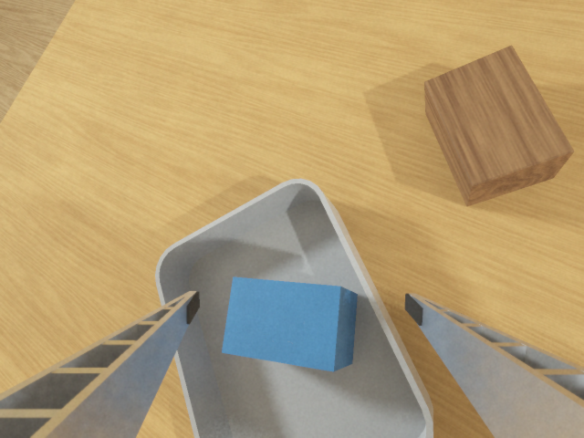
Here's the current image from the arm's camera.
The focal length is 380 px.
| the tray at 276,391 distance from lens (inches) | 9 |
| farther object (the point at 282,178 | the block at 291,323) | point at 282,178 |
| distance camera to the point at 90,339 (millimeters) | 289 |
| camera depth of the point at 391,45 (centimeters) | 27 |
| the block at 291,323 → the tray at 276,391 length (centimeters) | 6 |
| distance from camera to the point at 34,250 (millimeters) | 336 |
